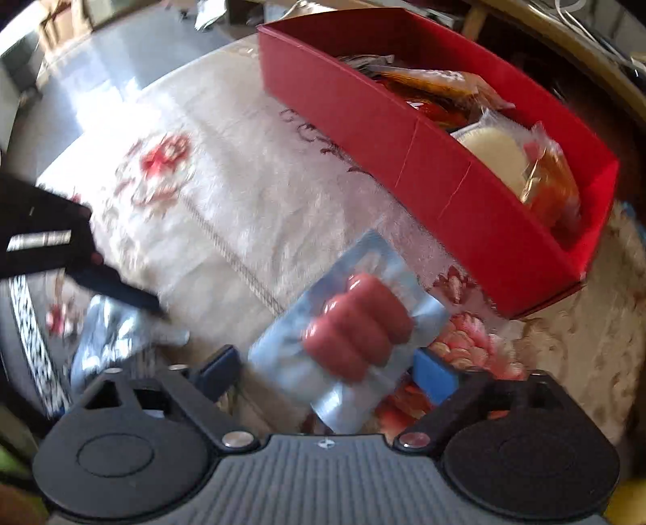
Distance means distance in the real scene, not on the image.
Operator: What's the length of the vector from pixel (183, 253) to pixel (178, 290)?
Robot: 1.0in.
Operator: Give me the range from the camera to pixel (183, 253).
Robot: 6.8in.
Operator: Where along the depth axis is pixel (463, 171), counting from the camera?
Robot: 5.1in.
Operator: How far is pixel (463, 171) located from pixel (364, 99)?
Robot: 2.9in.
